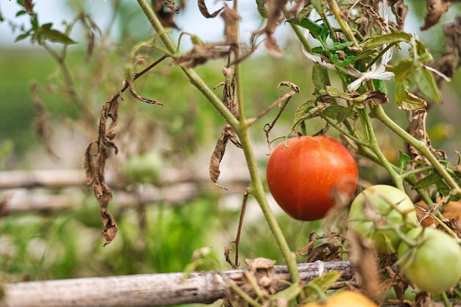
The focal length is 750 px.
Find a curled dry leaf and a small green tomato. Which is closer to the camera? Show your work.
Curled dry leaf: pixel (99, 166), depth ≈ 67.3 cm
Small green tomato: pixel (382, 216), depth ≈ 57.3 cm
Comparison: 57.3 < 67.3
Closer to the camera: small green tomato
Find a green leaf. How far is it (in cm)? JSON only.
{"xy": [386, 40], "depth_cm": 58.8}
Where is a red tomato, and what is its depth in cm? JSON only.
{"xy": [311, 176], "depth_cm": 65.9}
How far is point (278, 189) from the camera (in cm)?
67.5
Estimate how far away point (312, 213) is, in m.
0.672
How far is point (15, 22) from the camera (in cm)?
83.5
